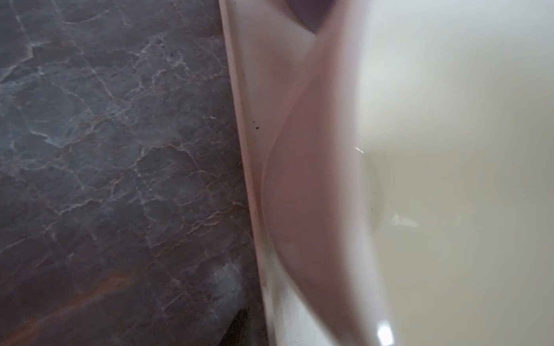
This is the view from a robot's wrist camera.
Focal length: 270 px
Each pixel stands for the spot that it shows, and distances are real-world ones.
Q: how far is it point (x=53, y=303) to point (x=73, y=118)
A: 6.9 cm
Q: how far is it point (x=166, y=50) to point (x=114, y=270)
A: 9.2 cm
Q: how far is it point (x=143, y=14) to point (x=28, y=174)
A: 7.9 cm
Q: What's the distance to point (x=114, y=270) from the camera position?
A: 11.3 cm
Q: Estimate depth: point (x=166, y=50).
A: 12.6 cm
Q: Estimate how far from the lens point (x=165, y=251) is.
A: 11.6 cm
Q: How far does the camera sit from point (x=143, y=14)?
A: 12.6 cm
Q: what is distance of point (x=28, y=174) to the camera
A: 11.2 cm
